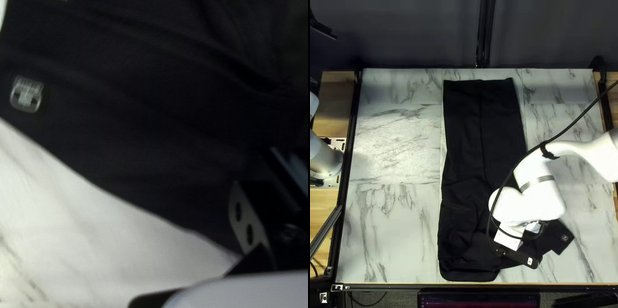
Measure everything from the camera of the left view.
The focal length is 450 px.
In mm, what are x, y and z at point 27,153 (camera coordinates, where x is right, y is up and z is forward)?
(-78, 0, 272)

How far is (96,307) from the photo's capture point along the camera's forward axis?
34.7 cm

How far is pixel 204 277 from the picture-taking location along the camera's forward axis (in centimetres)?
29.4

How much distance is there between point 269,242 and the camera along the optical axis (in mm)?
114

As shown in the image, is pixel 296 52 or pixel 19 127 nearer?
pixel 296 52

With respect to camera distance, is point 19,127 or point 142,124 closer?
point 142,124

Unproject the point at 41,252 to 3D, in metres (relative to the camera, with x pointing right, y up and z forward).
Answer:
(-0.083, -0.072, 0.325)

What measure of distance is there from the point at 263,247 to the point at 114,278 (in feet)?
0.72

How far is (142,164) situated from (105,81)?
0.05m

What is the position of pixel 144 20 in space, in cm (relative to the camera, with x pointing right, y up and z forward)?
(-0.5, 5.8, 20.2)

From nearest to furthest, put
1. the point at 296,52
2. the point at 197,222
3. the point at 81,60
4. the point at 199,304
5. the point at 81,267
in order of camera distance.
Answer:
the point at 199,304, the point at 296,52, the point at 81,60, the point at 197,222, the point at 81,267

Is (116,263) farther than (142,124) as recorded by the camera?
Yes

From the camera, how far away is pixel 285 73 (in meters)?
0.20

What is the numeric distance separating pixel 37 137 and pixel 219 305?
7.81 inches

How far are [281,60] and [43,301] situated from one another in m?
0.27

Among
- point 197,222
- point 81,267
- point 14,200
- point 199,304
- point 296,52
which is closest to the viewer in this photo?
point 199,304

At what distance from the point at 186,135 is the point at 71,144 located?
2.63 inches

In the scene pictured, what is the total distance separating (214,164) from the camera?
0.23m

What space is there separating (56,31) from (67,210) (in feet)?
0.40

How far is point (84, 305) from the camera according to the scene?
13.76 inches

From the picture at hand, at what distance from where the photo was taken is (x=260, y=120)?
20.7cm

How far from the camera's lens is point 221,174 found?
8.93 inches

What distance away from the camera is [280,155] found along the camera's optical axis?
0.15m
